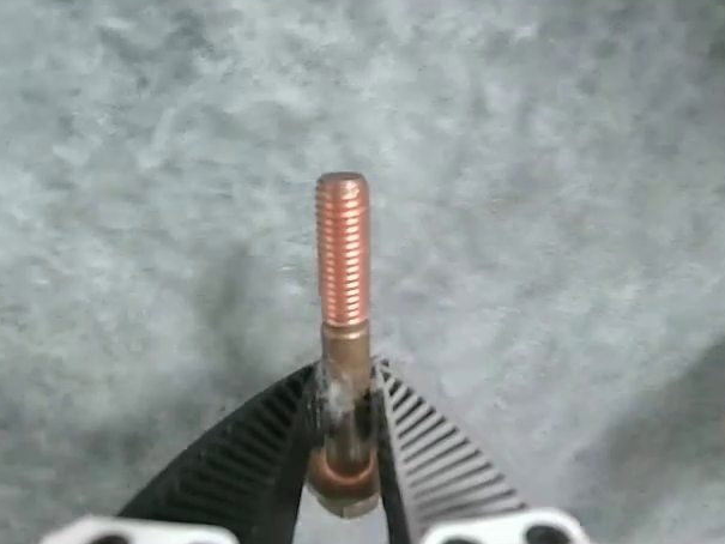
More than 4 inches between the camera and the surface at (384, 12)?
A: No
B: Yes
B
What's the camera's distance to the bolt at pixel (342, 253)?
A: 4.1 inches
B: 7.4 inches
A
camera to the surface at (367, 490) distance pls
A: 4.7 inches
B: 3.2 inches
A
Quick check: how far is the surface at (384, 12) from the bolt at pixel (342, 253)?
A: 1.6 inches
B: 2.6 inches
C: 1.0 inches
B
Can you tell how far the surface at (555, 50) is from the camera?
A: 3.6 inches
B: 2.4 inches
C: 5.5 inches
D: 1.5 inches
C
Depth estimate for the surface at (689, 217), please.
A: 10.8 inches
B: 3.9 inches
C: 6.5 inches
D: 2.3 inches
C
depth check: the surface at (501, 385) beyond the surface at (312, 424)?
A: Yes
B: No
A
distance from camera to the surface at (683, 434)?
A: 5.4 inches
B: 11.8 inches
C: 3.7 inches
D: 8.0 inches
D
